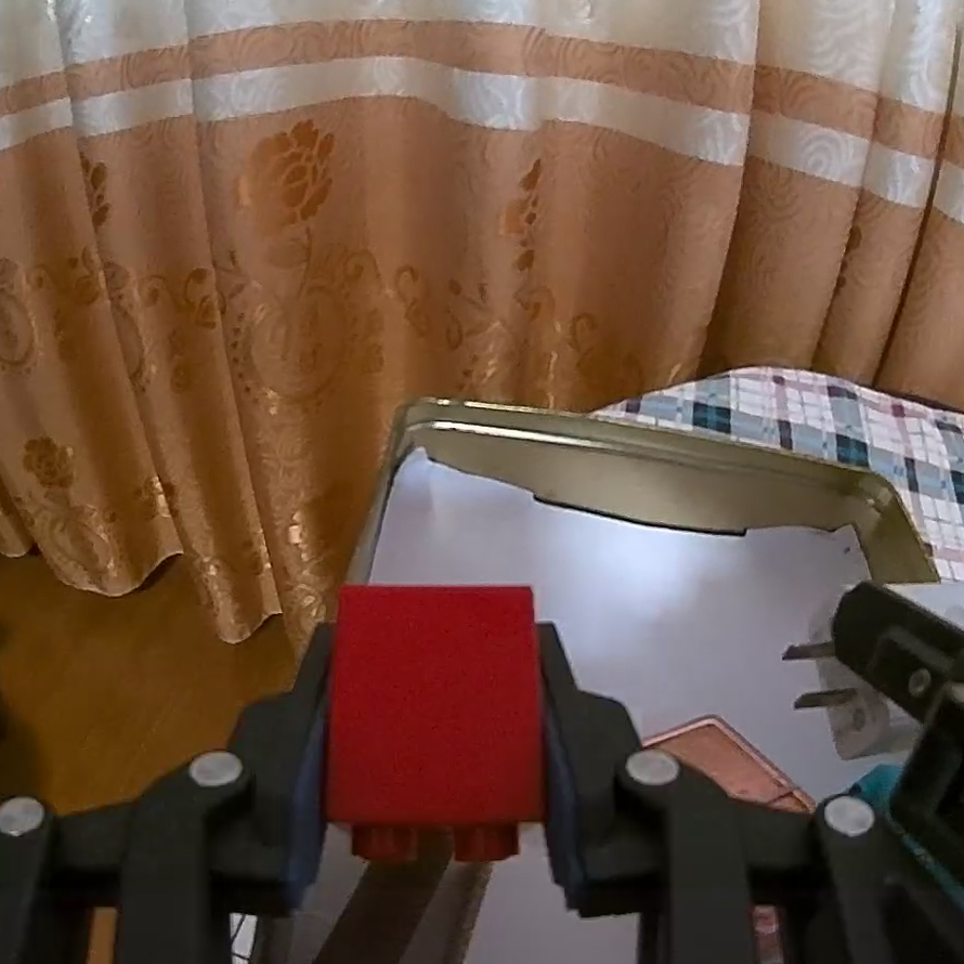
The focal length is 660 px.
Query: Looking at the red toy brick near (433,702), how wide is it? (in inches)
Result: I'd say 1.2 inches.
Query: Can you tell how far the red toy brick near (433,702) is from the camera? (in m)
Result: The red toy brick near (433,702) sits about 0.093 meters away.
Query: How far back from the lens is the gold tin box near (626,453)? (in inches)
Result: Depth: 9.4 inches.
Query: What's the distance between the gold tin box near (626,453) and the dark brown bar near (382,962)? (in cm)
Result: Looks like 18.7 centimeters.
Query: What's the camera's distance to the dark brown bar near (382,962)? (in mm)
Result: 111 millimeters, roughly.
